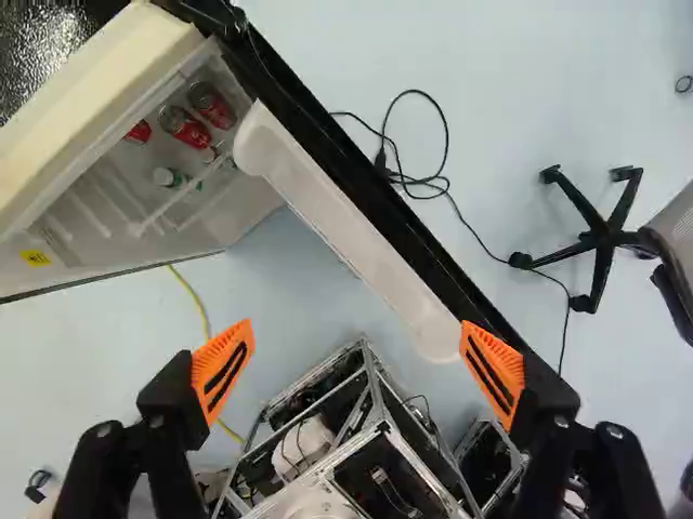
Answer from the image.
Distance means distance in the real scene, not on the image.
[request] What's the length of the vector from the spot at pixel (577, 244) to the spot at pixel (406, 362)?
[reply] 84 cm
[request] how far between the spot at pixel (427, 377) and the spot at pixel (347, 397)
[reply] 55 cm
[request] What's the depth to the spot at pixel (427, 377)?
[reply] 119 cm
[request] Give the depth of the spot at pixel (347, 397) relative to the camera.
[reply] 78 cm
